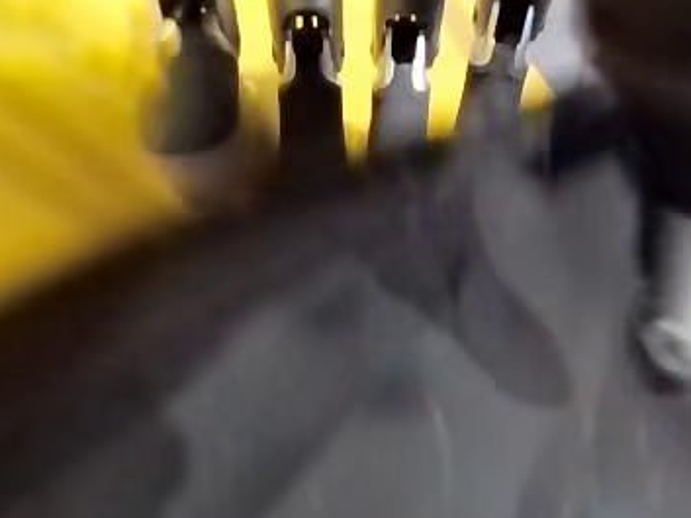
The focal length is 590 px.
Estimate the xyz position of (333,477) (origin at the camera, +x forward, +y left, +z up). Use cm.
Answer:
(8.2, 0.1, -2.9)

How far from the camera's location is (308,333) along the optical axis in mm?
92

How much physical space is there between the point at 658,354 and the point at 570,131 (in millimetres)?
39

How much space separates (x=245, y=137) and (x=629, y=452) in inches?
3.33

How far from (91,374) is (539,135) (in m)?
0.078

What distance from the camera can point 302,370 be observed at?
0.090 m

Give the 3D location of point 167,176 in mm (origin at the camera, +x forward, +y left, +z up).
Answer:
(105, 31, 15)

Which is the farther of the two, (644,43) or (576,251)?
(576,251)

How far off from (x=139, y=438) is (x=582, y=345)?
0.066 meters

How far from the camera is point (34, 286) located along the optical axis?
118 millimetres

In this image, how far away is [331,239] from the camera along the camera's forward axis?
0.099m

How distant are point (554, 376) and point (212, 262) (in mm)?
57

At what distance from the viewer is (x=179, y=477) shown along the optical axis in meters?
0.084

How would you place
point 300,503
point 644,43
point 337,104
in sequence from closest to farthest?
point 644,43, point 300,503, point 337,104

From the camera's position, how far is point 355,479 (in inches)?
3.22

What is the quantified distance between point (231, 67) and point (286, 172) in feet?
0.069

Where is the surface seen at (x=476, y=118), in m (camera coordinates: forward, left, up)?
(0.100, -0.023, 0.025)

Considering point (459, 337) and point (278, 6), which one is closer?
point (459, 337)

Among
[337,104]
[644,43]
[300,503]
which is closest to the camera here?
[644,43]

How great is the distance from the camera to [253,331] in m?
0.093

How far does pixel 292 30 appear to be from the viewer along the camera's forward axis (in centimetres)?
12.3

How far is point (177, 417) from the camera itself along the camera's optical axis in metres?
0.089
